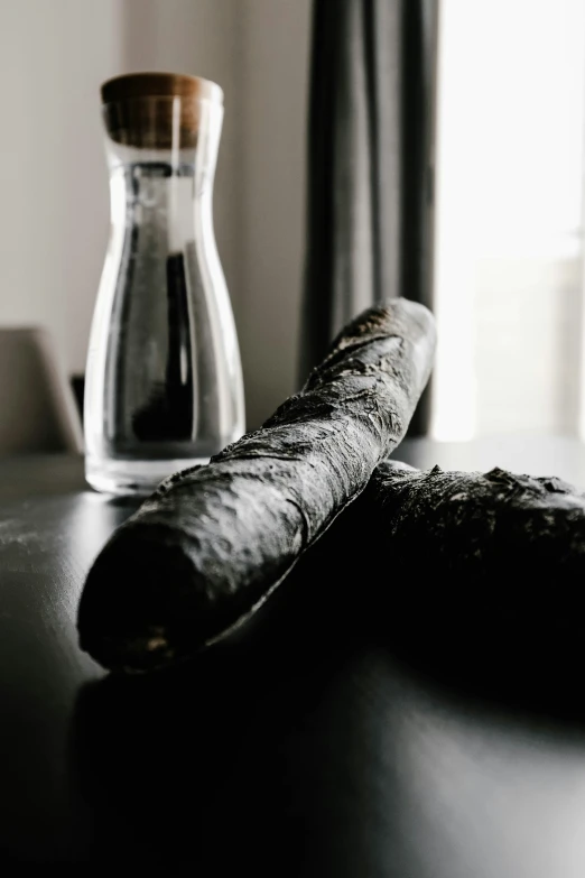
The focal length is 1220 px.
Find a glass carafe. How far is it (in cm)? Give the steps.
Pixel: (161, 293)
Endpoints: (148, 491), (165, 74)
Span in the image = sqrt((165 - 148)^2 + (491 - 74)^2) = 417 px
Actual span: about 27.6 cm
Distance from the camera = focal length * actual span / span in the image = 1220 * 27.6 / 417 = 80.7 cm
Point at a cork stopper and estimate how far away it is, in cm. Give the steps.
Pixel: (157, 109)
Endpoints: (104, 113), (222, 102)
Span in the image = sqrt((222 - 104)^2 + (113 - 102)^2) = 119 px
Actual span: about 7.4 cm
Distance from the camera = focal length * actual span / span in the image = 1220 * 7.4 / 119 = 75.9 cm
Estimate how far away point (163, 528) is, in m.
0.47
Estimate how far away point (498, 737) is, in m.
0.46
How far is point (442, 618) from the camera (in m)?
0.54
